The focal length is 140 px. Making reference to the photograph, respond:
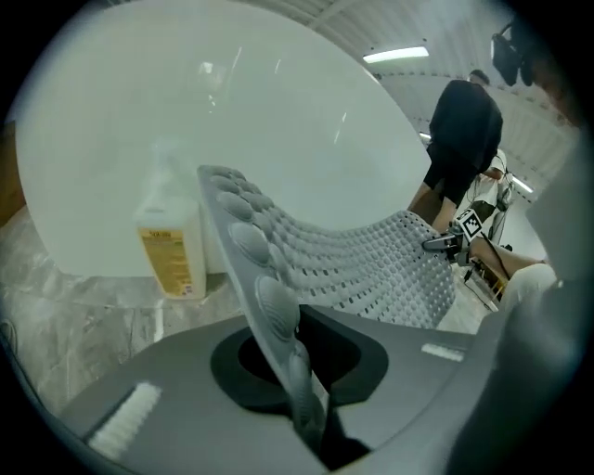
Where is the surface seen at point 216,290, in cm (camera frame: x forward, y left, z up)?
(29.7, 19.1, -13.2)

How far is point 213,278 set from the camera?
0.320 metres

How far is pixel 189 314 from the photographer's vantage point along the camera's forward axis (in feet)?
0.747

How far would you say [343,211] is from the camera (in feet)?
1.321

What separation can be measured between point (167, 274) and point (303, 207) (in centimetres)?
31.6

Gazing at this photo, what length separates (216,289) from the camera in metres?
0.299

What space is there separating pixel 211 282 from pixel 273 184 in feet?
0.916

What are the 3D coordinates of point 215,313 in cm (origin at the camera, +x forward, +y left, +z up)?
(25.4, 17.2, -16.5)

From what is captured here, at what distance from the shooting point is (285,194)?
29.5 cm

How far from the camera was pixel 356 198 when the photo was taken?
0.397 m

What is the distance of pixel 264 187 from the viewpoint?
26.8 cm

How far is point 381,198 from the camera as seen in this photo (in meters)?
0.458
